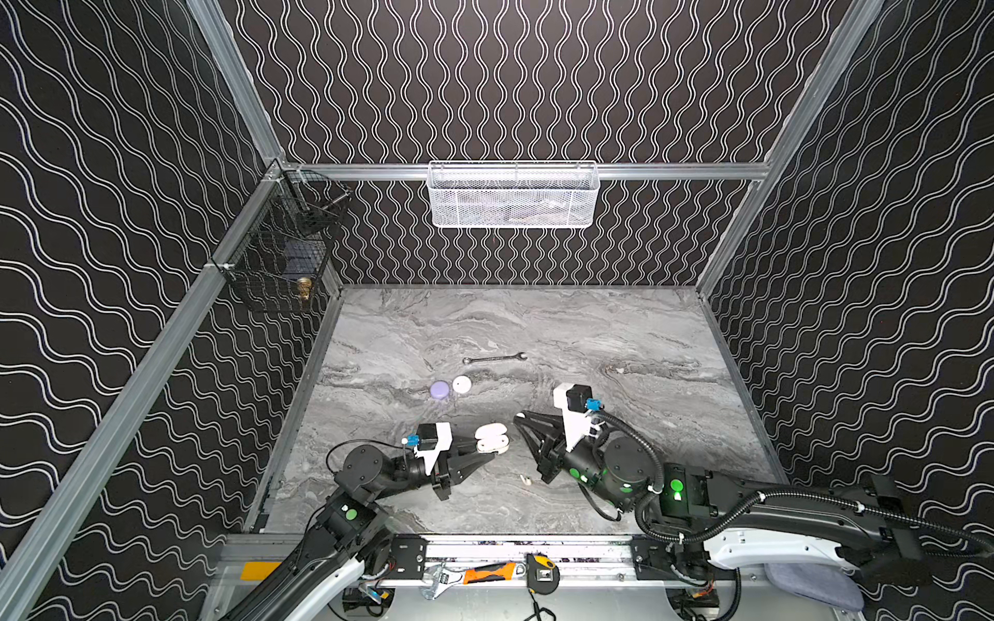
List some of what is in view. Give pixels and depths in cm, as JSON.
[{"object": "black yellow tape measure", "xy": [540, 570], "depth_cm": 71.9}, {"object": "silver combination wrench", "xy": [521, 356], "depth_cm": 106.2}, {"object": "black wire basket", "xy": [279, 262], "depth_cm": 94.9}]
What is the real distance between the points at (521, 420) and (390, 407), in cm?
48.2
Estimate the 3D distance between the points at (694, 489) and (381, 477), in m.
0.423
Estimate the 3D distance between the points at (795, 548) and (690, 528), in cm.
18.6
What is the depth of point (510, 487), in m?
0.851
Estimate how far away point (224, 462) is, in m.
0.771
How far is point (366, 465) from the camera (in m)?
0.552
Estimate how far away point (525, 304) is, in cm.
119.5
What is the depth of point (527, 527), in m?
0.801
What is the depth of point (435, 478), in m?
0.592
